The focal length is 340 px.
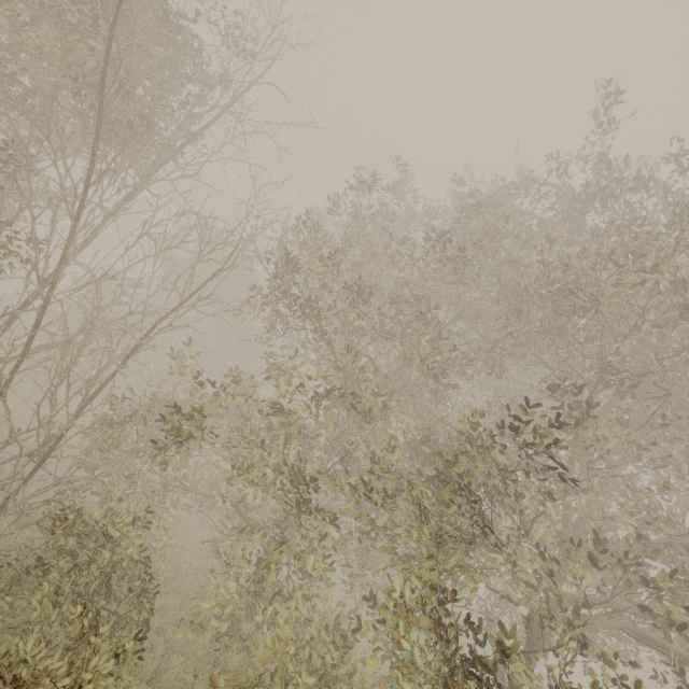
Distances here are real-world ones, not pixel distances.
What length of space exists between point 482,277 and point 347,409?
4.14m

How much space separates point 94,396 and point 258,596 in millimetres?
4701

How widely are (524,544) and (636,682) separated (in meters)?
1.59

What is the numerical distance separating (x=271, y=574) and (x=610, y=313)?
22.6 ft

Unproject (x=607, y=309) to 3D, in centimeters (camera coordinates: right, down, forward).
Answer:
(445, -59, 583)

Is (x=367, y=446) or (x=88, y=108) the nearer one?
(x=88, y=108)

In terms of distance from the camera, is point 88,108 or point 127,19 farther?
point 88,108

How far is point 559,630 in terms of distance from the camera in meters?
4.52

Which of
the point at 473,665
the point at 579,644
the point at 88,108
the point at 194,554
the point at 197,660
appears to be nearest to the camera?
the point at 473,665

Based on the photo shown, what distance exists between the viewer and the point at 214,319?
21500 millimetres

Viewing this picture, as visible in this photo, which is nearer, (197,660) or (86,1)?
(86,1)

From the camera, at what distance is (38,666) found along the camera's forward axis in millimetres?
3377

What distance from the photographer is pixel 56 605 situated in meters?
5.89

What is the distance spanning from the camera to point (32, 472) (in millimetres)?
5742

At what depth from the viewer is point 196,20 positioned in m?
6.88

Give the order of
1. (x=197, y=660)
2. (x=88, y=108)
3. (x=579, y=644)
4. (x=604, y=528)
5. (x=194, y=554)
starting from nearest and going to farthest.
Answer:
(x=579, y=644) → (x=88, y=108) → (x=604, y=528) → (x=197, y=660) → (x=194, y=554)

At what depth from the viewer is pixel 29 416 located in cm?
1554

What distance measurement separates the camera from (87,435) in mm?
7754

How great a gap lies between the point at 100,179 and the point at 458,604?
2374 centimetres

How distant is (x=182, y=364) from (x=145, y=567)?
3.59 meters

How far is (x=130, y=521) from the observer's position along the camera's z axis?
19.6ft

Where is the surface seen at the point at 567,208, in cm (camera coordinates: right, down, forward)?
(524, -320, 809)

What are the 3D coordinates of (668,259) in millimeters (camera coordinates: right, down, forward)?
(4879, -1274, 5195)
